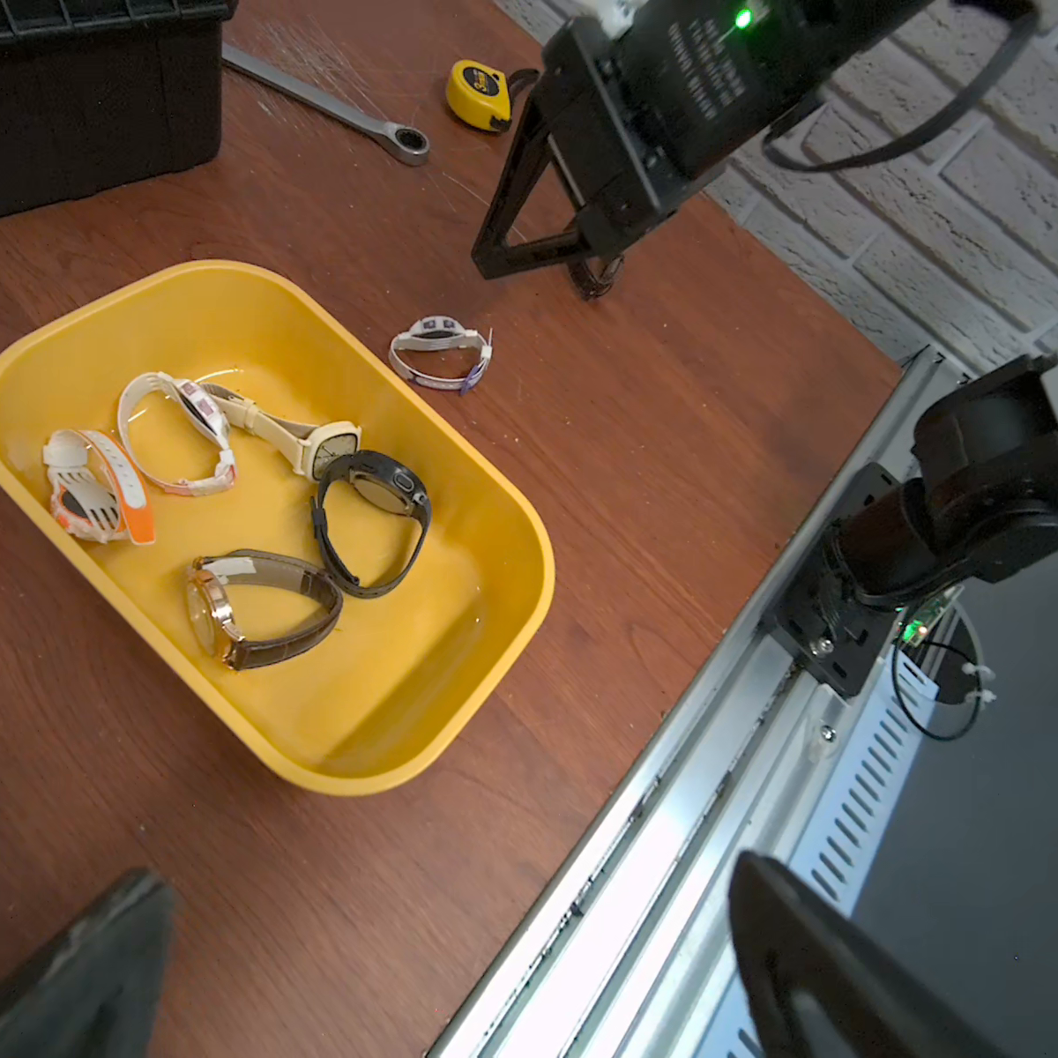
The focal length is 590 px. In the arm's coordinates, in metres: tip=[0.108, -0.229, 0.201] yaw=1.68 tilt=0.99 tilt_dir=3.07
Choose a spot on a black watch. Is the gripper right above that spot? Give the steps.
Black watch: pixel (378, 475)
Going straight down, the gripper lands at: (340, 875)
Offset right in the picture ≈ -0.002 m
Offset up in the picture ≈ 0.169 m
Picture right, in the arm's axes = (cos(yaw), sin(yaw)) = (cos(1.68), sin(1.68)) = (-0.109, 0.994)
Picture up, in the arm's axes = (-sin(yaw), cos(yaw)) = (-0.994, -0.109)
Move = offset right × picture right + offset up × picture up = -0.002 × (-0.109, 0.994) + 0.169 × (-0.994, -0.109) = (-0.168, -0.020) m
Goal = tip + move = (0.108, -0.229) + (-0.168, -0.020) = (-0.060, -0.249) m
Distance to move = √((-0.168)² + (-0.020)²) = 0.169 m
Lined up (within 0.02 m)? 0.169 ≥ 0.02, so no
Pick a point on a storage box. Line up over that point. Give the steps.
Storage box: pixel (349, 714)
Going straight down, the gripper lands at: (340, 875)
Offset right in the picture ≈ -0.002 m
Offset up in the picture ≈ 0.065 m
Picture right, in the arm's axes = (cos(yaw), sin(yaw)) = (cos(1.68), sin(1.68)) = (-0.109, 0.994)
Picture up, in the arm's axes = (-sin(yaw), cos(yaw)) = (-0.994, -0.109)
Move = offset right × picture right + offset up × picture up = -0.002 × (-0.109, 0.994) + 0.065 × (-0.994, -0.109) = (-0.064, -0.009) m
Goal = tip + move = (0.108, -0.229) + (-0.064, -0.009) = (0.044, -0.238) m
Distance to move = √((-0.064)² + (-0.009)²) = 0.065 m
Lined up already (within 0.02 m)? 0.065 ≥ 0.02, so no
